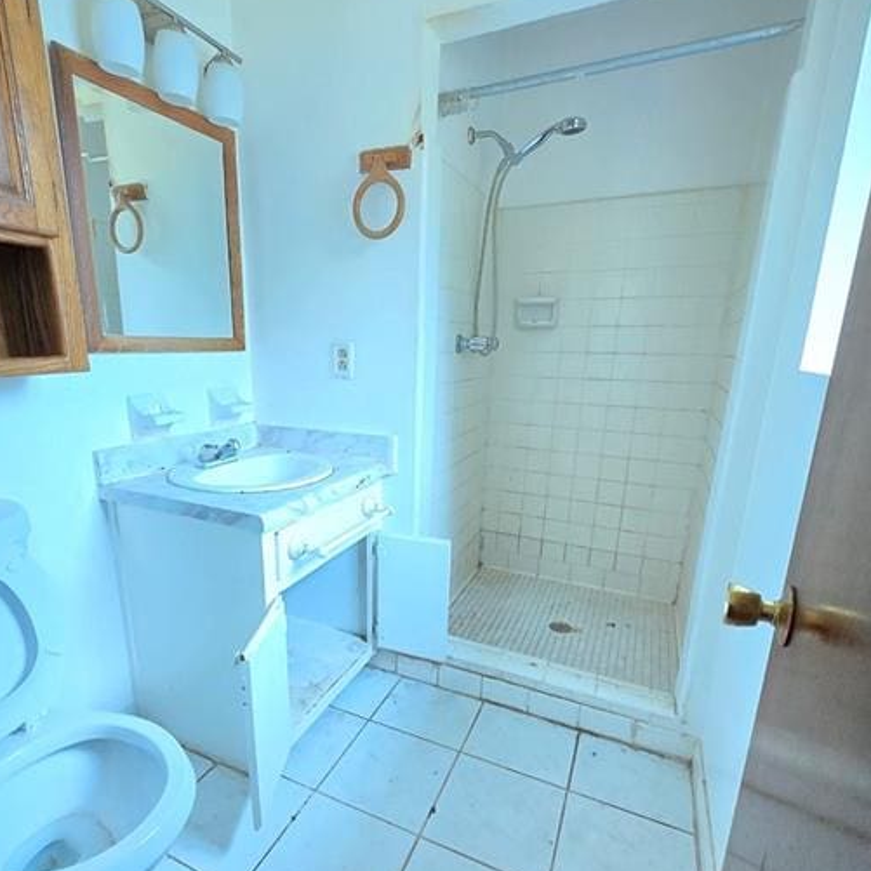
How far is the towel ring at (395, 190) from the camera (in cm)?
152.0
